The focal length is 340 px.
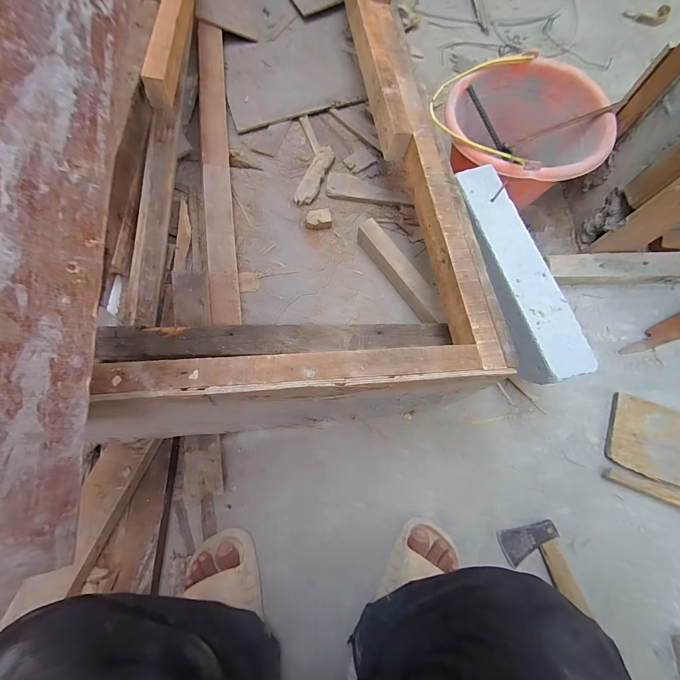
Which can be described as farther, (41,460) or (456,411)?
(456,411)

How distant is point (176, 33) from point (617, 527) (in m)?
1.232

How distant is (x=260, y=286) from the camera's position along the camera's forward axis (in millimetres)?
740

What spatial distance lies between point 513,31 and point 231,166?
0.854 m

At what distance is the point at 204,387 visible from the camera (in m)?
0.377

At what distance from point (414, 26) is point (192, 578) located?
4.528 ft

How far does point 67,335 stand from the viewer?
24.2 cm

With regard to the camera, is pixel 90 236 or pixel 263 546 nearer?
pixel 90 236

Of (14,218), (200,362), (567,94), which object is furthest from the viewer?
(567,94)

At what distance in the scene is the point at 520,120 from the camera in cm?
69.0

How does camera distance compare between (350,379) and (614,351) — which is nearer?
(350,379)

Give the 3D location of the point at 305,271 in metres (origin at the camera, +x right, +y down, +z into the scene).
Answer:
(-0.078, -0.154, 0.754)

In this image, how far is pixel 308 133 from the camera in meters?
0.841

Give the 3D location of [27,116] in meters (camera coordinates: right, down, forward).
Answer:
(-0.169, -0.121, 0.182)

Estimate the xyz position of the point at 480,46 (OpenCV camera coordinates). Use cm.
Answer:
(37.7, -78.9, 90.3)

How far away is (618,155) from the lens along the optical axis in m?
0.635

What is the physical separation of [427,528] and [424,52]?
3.746ft

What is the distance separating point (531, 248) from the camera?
539 millimetres

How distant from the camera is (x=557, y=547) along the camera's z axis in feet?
1.868

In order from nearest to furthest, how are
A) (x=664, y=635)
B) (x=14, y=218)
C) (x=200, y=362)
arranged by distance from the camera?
(x=14, y=218) < (x=200, y=362) < (x=664, y=635)

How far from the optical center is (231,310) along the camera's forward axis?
685mm

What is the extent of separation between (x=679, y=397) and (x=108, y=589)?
1.105 meters

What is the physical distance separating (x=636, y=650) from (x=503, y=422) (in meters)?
0.390
